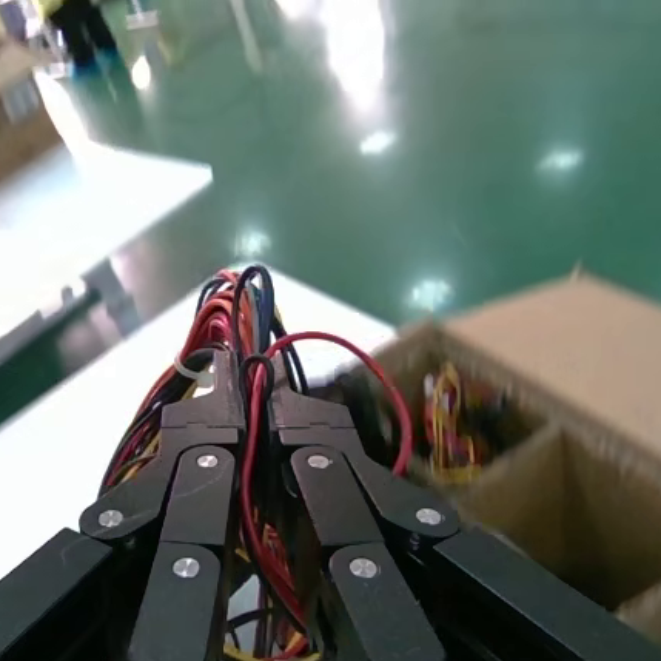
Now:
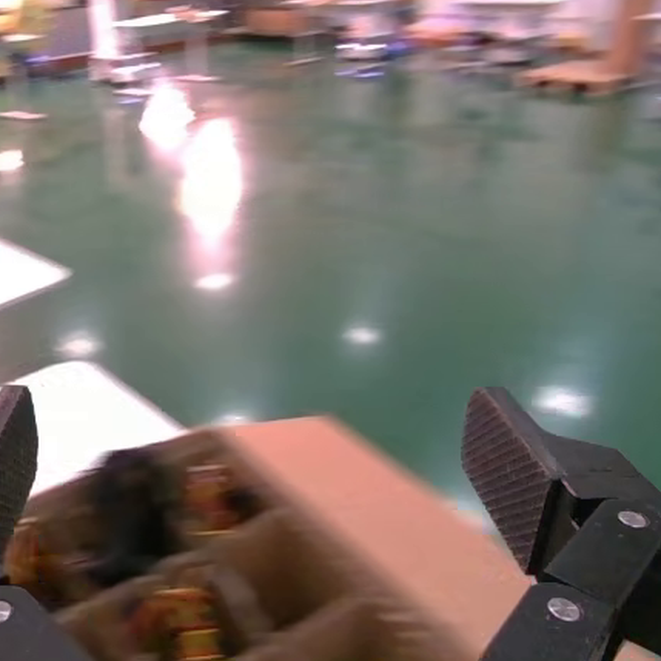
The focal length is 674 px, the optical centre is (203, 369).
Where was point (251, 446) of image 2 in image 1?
[499, 337]
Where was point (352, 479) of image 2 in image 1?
[654, 367]
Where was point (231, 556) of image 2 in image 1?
[495, 506]
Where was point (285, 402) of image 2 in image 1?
[487, 266]
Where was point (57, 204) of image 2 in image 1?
[196, 102]
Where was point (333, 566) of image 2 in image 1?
[652, 499]
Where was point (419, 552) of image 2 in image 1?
out of view
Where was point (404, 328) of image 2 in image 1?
[627, 142]
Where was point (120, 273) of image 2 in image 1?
[276, 159]
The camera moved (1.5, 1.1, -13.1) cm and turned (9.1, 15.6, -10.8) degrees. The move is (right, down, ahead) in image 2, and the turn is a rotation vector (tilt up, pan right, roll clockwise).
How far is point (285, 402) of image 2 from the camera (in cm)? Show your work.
Match in image 1: (487, 266)
Lens distortion: small
Without the rotation = (487, 266) rotated by (-9.1, -15.6, 10.8) degrees = (292, 411)
Parallax in y = 411 - 402 = 9 px, too small to triangulate
Estimated depth ~ 217.1 cm
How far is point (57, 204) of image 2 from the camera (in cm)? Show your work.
Match in image 1: (196, 102)
Lens distortion: small
Without the rotation = (196, 102) rotated by (-9.1, -15.6, 10.8) degrees = (53, 199)
Parallax in y = 199 - 204 = -5 px, too small to triangulate
Estimated depth ~ 374.7 cm
